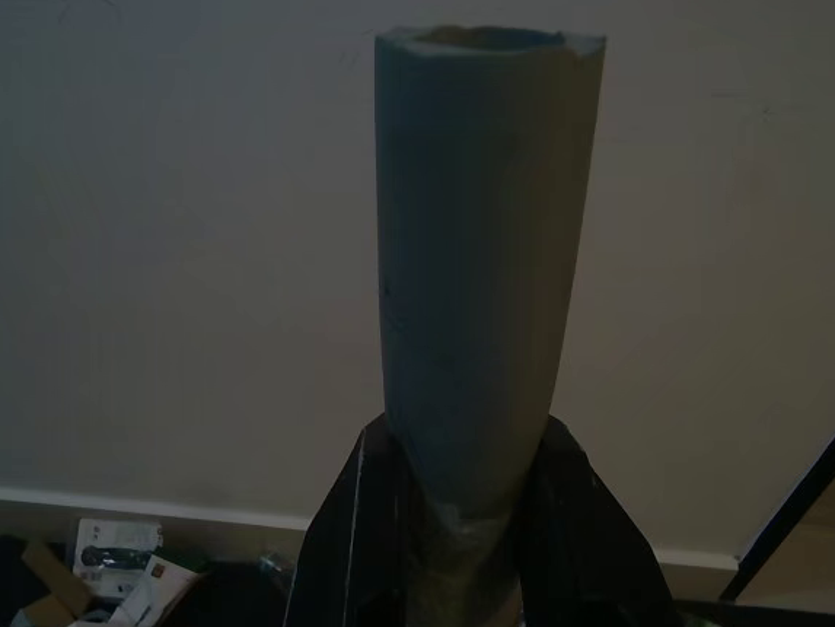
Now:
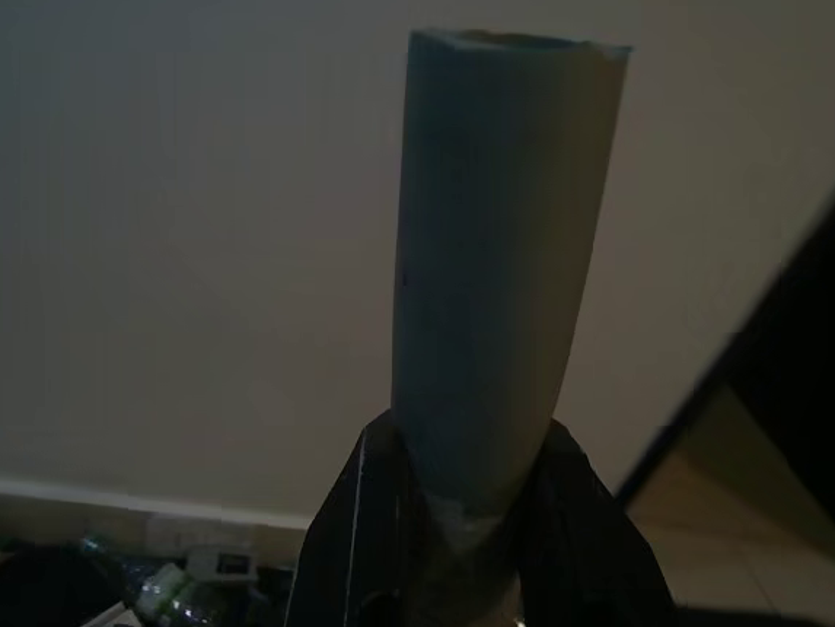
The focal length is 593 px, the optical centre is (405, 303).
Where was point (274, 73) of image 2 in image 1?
hidden
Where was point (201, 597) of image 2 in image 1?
hidden
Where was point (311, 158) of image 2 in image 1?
hidden
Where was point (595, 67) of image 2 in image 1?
on the gripper
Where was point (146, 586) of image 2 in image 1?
hidden
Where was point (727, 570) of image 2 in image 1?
out of view
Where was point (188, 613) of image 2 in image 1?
out of view
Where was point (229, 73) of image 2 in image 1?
hidden
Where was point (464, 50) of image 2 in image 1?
on the gripper
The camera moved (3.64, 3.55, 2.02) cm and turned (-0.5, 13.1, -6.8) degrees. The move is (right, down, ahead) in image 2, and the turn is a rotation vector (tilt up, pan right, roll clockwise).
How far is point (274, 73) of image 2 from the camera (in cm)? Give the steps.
Same point in image 1: hidden, so can't triangulate
Depth ≈ 40.5 cm
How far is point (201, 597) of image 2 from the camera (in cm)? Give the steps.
Same point in image 1: hidden, so can't triangulate
Depth ≈ 61.3 cm
